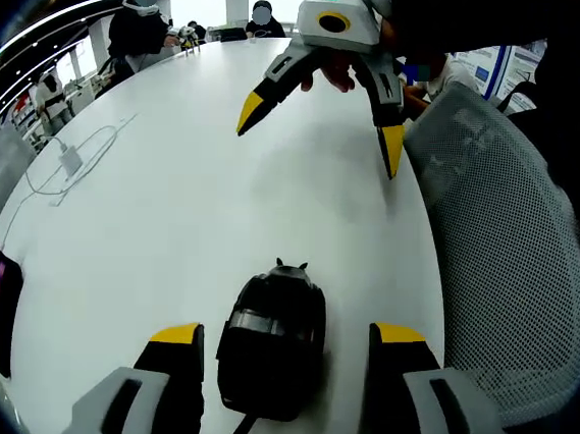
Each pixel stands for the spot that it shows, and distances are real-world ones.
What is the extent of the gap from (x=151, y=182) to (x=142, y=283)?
5.56 inches

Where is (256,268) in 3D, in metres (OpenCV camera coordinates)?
(-0.030, 0.045, 0.184)

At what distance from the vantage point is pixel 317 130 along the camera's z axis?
323 mm

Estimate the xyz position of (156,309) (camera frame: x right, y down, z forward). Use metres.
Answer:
(-0.120, 0.080, 0.153)

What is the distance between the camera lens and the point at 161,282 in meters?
0.168

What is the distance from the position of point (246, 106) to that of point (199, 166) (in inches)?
4.17

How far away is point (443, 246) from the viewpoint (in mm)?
221

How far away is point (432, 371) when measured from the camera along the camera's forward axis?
2.04 inches

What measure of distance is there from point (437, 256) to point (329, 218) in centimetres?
15.4

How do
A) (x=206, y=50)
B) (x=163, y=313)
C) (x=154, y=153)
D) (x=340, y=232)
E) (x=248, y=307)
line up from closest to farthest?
(x=248, y=307) < (x=163, y=313) < (x=340, y=232) < (x=154, y=153) < (x=206, y=50)

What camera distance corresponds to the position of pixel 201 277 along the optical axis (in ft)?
0.575

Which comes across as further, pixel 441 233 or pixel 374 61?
pixel 441 233

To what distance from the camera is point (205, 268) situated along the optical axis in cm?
18.1

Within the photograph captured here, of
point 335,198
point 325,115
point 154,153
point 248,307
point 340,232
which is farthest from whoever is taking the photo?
point 325,115

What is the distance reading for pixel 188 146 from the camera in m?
0.291

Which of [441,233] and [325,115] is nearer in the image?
[441,233]

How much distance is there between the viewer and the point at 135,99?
0.471 meters

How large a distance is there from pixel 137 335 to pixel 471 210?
0.375 meters

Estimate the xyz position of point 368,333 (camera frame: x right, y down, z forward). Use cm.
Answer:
(6.6, 9.7, 15.3)

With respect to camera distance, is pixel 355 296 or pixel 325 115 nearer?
pixel 355 296

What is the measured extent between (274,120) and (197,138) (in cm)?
13.0

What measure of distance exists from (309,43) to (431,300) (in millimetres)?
291

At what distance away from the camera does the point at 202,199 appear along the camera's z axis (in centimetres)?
22.8
